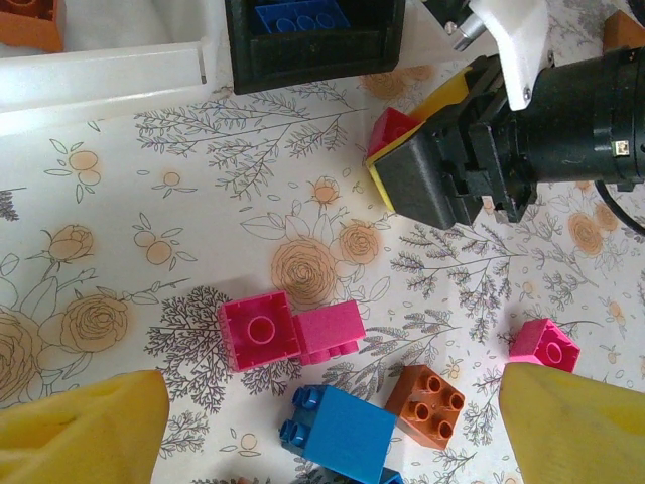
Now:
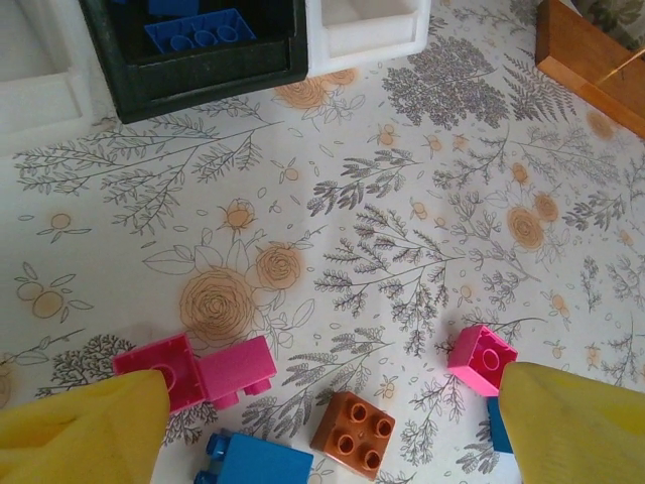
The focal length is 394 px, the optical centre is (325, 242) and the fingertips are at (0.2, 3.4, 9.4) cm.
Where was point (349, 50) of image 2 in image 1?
[431, 47]
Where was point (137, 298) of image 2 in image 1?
[235, 257]
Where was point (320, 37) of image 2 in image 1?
[412, 32]
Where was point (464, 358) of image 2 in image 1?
[527, 349]
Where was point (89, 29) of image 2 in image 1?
[225, 4]
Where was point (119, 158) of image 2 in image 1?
[222, 127]
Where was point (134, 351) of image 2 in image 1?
[239, 301]
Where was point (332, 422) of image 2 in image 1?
[407, 391]
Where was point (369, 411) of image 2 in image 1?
[443, 385]
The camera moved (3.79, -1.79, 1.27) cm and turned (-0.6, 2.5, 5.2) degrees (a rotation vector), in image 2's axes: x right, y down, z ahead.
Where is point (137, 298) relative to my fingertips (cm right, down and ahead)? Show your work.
Same point in image 1: (235, 257)
Lens distortion: small
Corrected for the turn = (235, 257) rotated by (0.6, -2.5, -5.2) degrees = (218, 262)
Shift in x = 218 − 137 = 81 px
Pixels from centre = 218 − 325 = -107 px
Depth = (focal length × move right − pixels from centre × move ahead) ÷ shift = (394 × 3.79 − (-107) × 1.27) ÷ 81 = (1493.26 − (-135.89)) ÷ 81 = 1629.15 ÷ 81 = 20.1 cm
Right of the camera = (x − centre x) × depth ÷ focal length = (137 − 325) × 20.1 ÷ 394 = -9.6 cm
Down from the camera = (y − centre y) × depth ÷ focal length = (298 − 242) × 20.1 ÷ 394 = 2.9 cm
From the fingertips = (right, down, depth) − fingertips = (-9.6, 2.9, 20.1) − (0.2, 3.4, 9.4) = (-9.8, -0.5, 10.7) cm
Between the fingers? no
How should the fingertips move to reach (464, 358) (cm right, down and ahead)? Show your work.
Same point in image 1: (527, 349)
Lens distortion: small
Corrected for the turn = (527, 349) rotated by (0.6, -2.5, -5.2) degrees = (514, 325)
Shift in x = 514 − 464 = 50 px
Pixels from centre = 514 − 325 = 189 px
Depth = (focal length × move right − pixels from centre × move ahead) ÷ shift = (394 × 3.79 − 189 × 1.27) ÷ 50 = (1493.26 − 240.03) ÷ 50 = 1253.23 ÷ 50 = 25.1 cm
Right of the camera = (x − centre x) × depth ÷ focal length = (464 − 325) × 25.1 ÷ 394 = 8.9 cm
Down from the camera = (y − centre y) × depth ÷ focal length = (358 − 242) × 25.1 ÷ 394 = 7.4 cm
From the fingertips = (right, down, depth) − fingertips = (8.9, 7.4, 25.1) − (0.2, 3.4, 9.4) = (8.7, 4.0, 15.7) cm
Between the fingers? no
